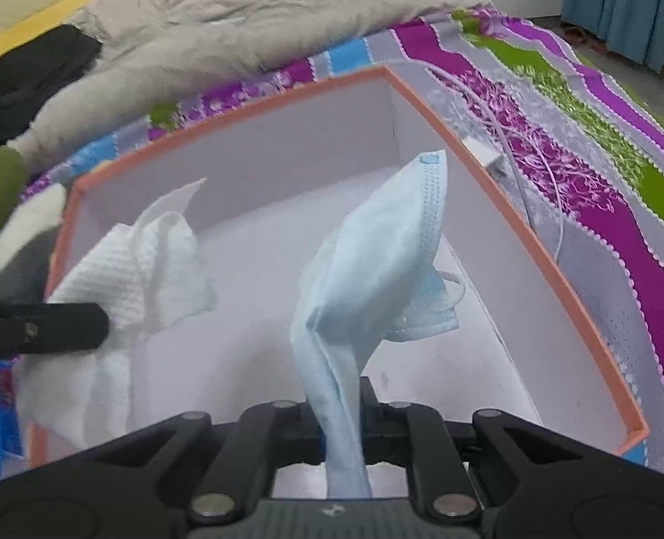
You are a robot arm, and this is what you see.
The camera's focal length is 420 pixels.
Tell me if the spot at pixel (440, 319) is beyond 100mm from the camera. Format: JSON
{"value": true}
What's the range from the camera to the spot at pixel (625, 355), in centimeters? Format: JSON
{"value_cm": 25.2}
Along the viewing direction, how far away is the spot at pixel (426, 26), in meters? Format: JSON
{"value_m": 0.592}
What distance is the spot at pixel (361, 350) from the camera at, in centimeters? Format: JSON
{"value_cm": 13.1}
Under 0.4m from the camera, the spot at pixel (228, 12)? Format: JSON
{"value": false}
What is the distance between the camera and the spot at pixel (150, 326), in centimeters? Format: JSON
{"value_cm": 17.9}
